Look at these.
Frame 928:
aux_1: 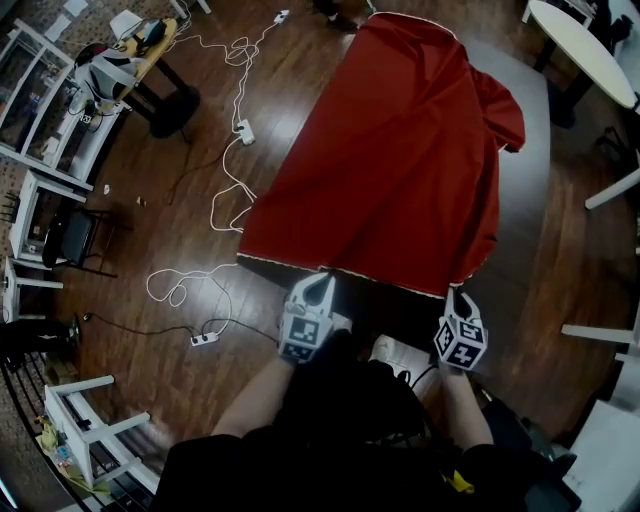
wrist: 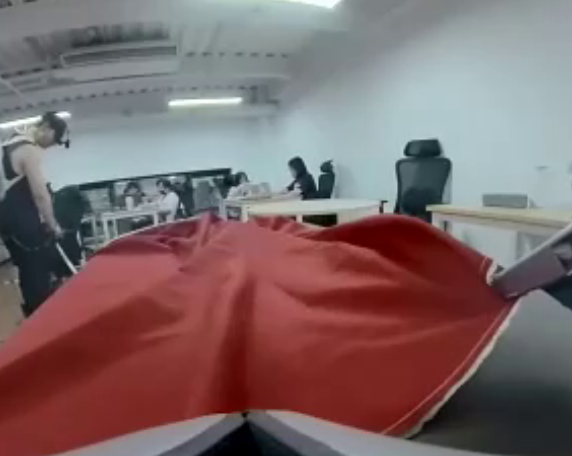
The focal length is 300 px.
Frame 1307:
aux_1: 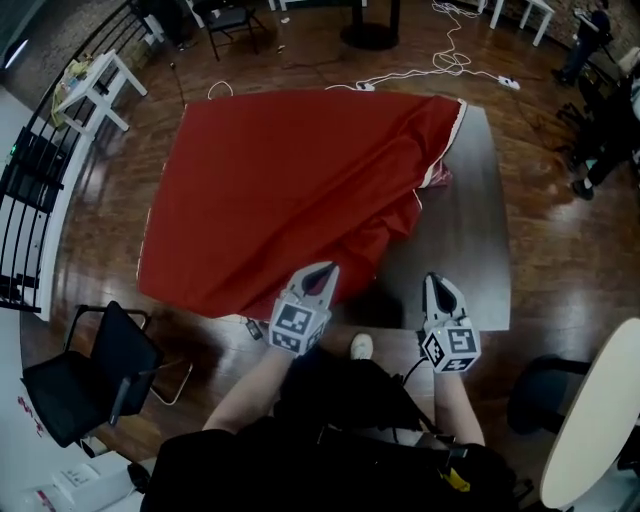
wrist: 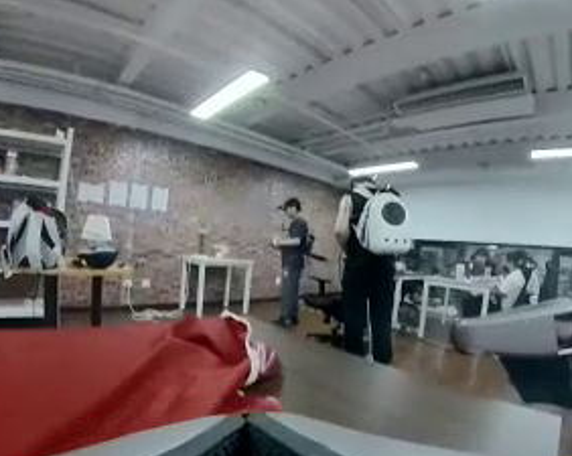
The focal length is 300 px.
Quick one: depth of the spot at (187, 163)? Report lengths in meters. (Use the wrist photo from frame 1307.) 4.08
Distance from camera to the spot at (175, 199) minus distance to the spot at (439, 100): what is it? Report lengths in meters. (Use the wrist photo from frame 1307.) 0.82
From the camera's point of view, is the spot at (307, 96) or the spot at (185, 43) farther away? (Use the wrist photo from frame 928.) spot at (307, 96)
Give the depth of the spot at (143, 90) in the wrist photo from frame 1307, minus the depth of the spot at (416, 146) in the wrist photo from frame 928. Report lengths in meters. 0.76
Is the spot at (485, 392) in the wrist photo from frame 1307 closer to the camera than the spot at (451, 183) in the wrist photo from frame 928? Yes
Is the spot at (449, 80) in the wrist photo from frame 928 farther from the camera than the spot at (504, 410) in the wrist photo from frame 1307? Yes
